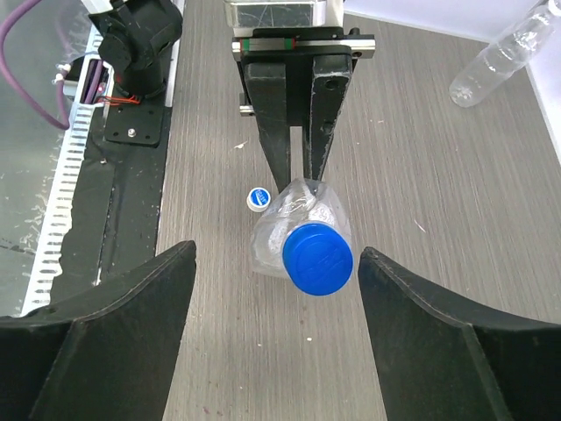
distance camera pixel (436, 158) 57.1 cm
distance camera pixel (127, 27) 35.6 cm
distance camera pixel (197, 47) 54.1 cm
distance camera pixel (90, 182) 42.6 cm
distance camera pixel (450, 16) 73.6 cm
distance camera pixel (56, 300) 37.1 cm
